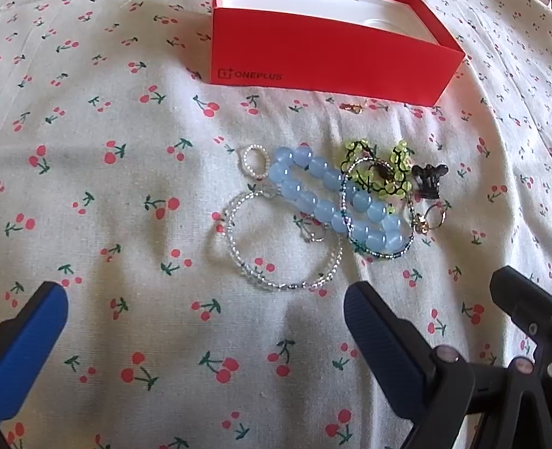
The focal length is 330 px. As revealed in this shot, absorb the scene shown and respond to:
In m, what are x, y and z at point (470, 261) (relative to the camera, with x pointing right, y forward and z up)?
(0.127, 0.185, -0.026)

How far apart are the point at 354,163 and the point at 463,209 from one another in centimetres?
8.7

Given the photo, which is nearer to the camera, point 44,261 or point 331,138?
point 44,261

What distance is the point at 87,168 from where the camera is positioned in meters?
0.152

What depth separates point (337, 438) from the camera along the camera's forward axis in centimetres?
13.0

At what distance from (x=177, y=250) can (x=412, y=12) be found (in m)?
0.269

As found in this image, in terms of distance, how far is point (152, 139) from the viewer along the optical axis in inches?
6.52

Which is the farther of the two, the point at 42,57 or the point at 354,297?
the point at 42,57

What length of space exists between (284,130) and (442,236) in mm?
121

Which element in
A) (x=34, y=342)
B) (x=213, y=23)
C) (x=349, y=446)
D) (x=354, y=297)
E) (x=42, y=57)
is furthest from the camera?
(x=42, y=57)

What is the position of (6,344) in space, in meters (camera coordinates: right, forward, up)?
(-0.064, 0.057, -0.033)

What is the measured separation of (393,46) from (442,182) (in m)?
0.094

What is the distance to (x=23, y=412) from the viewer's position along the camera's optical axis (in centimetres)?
10.0

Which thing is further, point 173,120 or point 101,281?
point 173,120

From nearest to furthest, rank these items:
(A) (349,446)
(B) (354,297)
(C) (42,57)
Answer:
(B) (354,297), (A) (349,446), (C) (42,57)

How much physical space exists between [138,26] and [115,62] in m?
0.041

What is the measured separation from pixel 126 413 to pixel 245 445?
54 mm

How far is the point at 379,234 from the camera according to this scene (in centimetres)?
17.7

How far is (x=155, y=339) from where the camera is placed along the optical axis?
130mm

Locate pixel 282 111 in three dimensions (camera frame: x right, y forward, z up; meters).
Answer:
(0.005, 0.194, 0.069)

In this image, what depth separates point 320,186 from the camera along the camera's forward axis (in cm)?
18.4

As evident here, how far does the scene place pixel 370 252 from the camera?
173 mm

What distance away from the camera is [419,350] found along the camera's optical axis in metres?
0.076
